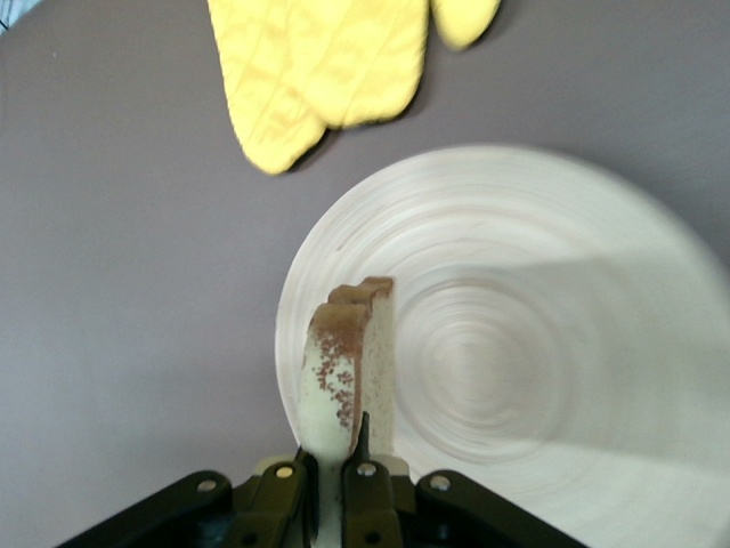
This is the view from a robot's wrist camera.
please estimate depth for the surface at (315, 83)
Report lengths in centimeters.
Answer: About 31.2 centimeters.
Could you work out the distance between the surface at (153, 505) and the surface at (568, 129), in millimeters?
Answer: It comes to 281 millimeters.
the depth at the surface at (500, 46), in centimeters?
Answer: Maybe 28.2 centimeters.
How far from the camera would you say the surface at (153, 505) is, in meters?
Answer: Somewhere near 0.103 meters.
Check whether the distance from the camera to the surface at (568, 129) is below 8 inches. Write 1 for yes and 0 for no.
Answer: 0
